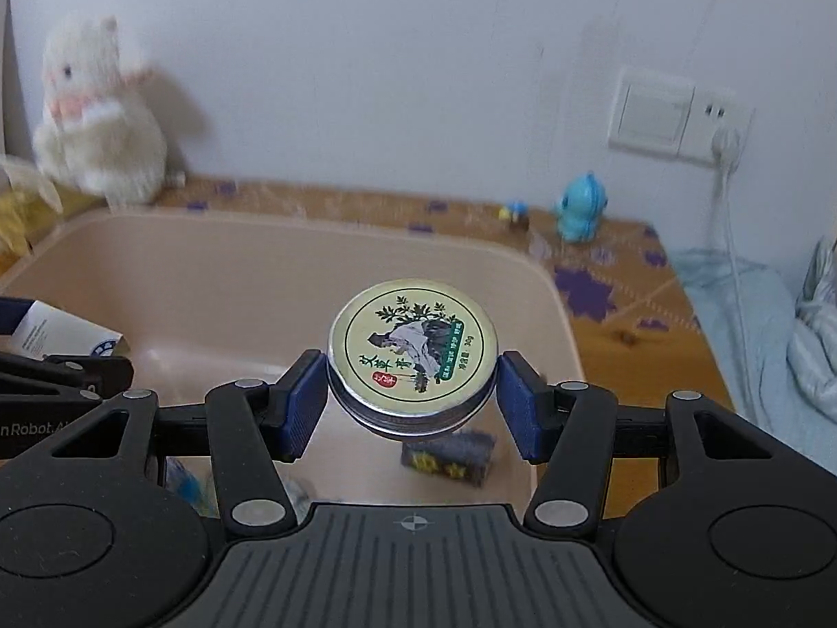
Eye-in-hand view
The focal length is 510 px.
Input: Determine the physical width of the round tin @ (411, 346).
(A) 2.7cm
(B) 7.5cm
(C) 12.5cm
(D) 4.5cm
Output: D
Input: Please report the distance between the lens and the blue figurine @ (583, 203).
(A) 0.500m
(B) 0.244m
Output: A
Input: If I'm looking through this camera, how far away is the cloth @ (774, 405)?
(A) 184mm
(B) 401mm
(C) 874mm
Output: B
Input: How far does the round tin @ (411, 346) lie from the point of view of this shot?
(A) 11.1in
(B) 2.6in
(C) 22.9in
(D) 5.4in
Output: D
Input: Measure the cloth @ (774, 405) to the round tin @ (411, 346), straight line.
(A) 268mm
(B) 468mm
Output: B
